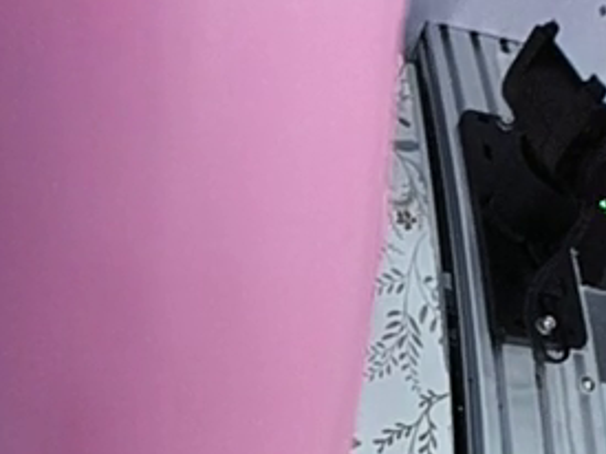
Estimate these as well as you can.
**What's the extra depth of the point at (441, 120) beyond the point at (516, 289)?
A. 9.9 centimetres
B. 6.9 centimetres
C. 4.9 centimetres
D. 14.0 centimetres**
A

**How far is the point at (560, 292) located from the point at (602, 115)?
A. 13.7 centimetres
B. 46.0 centimetres
C. 25.1 centimetres
D. 84.4 centimetres**
A

**distance from the point at (433, 228) to the point at (593, 131)?
A. 50.4 centimetres
B. 7.7 centimetres
C. 14.4 centimetres
D. 26.9 centimetres**
C

**how far apart the point at (89, 195) and the point at (516, 289)
A. 32.7 centimetres
B. 23.1 centimetres
C. 16.3 centimetres
D. 46.4 centimetres**
D

**Check the photo: how much farther is the point at (593, 131) than the point at (89, 195)?
A. 68.4 centimetres
B. 35.7 centimetres
C. 18.6 centimetres
D. 9.7 centimetres**
B

**Distance from camera: which is greater, the point at (560, 292) or the point at (602, 115)?
A. the point at (602, 115)
B. the point at (560, 292)**
B

**Estimate depth: the point at (433, 228).
A. 50.7 centimetres
B. 28.9 centimetres**
A

